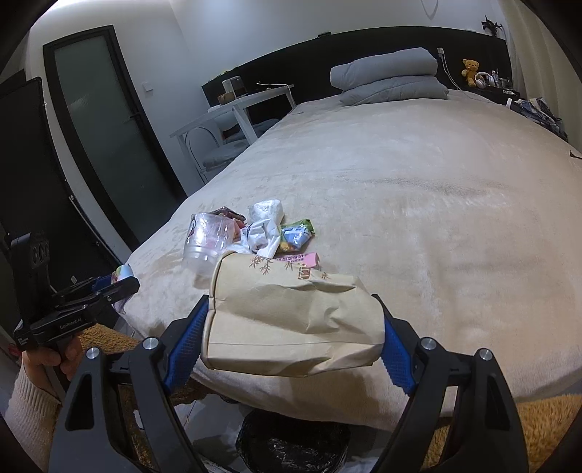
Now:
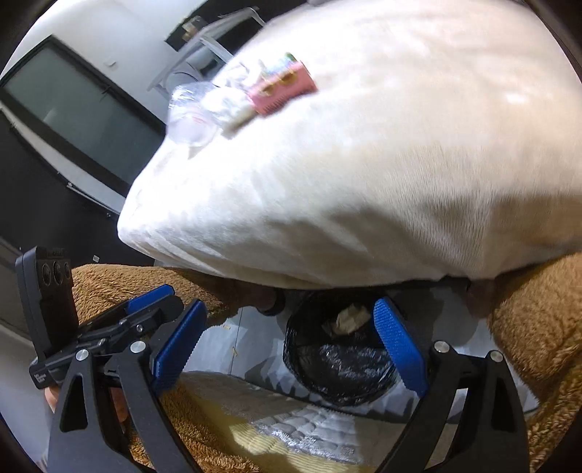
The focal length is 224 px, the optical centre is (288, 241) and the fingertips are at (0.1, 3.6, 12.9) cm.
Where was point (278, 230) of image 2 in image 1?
[262, 393]
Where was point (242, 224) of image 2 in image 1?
[237, 380]
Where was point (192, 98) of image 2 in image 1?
[211, 237]
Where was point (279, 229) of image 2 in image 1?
[263, 393]
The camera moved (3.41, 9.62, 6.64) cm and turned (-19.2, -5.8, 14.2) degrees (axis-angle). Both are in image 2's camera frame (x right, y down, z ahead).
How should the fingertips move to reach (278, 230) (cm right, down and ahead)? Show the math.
In image 1: (262, 393)
Lens distortion: too large to triangulate
Depth ~ 17.4 cm
Right of the camera = (x - centre x) * depth / focal length = (278 - 288) * 17.4 / 224 = -0.8 cm
Down from the camera = (y - centre y) * depth / focal length = (230 - 241) * 17.4 / 224 = -0.9 cm
Offset = (right, down, depth) - fingertips = (-0.8, -0.9, 17.4) - (0.1, 3.6, 12.9) = (-0.9, -4.5, 4.5) cm
Between the fingers? no
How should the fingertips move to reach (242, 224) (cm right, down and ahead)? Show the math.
In image 1: (237, 380)
Lens distortion: too large to triangulate
Depth ~ 18.4 cm
Right of the camera = (x - centre x) * depth / focal length = (242 - 288) * 18.4 / 224 = -3.8 cm
Down from the camera = (y - centre y) * depth / focal length = (224 - 241) * 18.4 / 224 = -1.4 cm
Offset = (right, down, depth) - fingertips = (-3.8, -1.4, 18.4) - (0.1, 3.6, 12.9) = (-3.9, -5.0, 5.5) cm
Between the fingers? no
